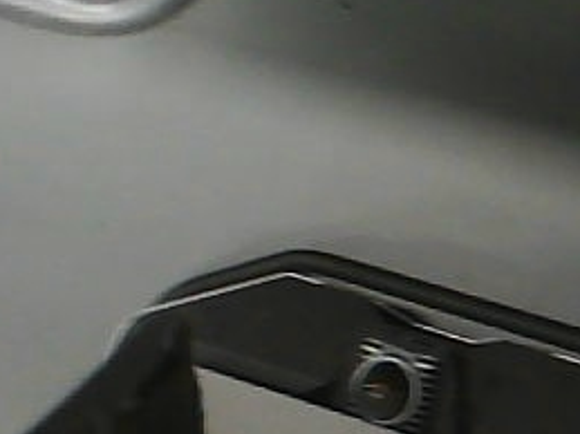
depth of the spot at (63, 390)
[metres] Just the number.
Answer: 1.063
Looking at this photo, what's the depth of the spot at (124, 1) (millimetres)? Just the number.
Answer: 146
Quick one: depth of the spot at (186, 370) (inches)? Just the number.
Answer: 4.3
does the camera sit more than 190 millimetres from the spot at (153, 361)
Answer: No
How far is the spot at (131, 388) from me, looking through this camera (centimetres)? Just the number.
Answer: 10.1
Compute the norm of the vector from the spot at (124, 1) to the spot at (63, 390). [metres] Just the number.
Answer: 0.952
